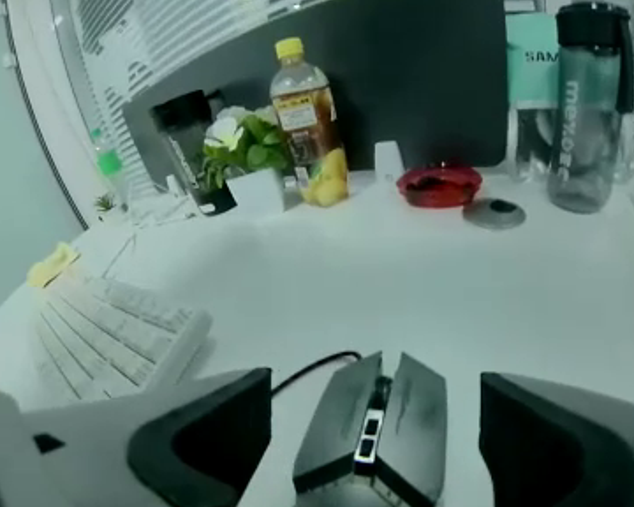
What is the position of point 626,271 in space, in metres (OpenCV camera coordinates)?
(0.230, 0.019, 0.118)

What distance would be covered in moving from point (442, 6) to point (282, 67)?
0.19 m

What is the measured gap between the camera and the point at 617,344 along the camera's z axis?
91mm

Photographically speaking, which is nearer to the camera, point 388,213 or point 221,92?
point 388,213

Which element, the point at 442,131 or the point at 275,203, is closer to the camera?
the point at 442,131

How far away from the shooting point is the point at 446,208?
0.866 feet

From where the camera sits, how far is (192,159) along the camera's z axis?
388mm

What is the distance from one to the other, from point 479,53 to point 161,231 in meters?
0.56

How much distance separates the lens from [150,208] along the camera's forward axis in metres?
0.64

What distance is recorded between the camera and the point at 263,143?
316mm

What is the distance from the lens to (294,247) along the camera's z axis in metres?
0.29

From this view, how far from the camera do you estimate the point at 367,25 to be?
250 mm

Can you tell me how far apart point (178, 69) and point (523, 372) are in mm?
629

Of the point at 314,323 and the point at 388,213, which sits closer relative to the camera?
the point at 314,323

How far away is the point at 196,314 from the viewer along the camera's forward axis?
196 mm

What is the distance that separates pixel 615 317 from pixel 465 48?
0.30 meters

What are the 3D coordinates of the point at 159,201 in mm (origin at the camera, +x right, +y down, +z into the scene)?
(-410, -127, 660)

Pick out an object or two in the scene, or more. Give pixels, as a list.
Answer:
- black wired mouse [363,483]
